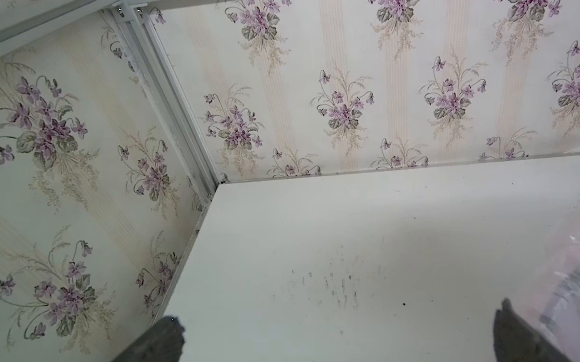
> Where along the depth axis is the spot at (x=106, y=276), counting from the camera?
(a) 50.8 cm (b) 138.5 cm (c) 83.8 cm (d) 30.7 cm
a
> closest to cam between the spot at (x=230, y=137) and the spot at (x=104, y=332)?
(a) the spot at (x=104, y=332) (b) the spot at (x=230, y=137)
a
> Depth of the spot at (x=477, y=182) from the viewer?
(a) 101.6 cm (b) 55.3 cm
b
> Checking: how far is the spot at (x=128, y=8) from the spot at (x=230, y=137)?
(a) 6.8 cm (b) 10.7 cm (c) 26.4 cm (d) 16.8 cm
c
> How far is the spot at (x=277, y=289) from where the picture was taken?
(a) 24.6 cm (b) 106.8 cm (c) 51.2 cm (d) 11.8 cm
c
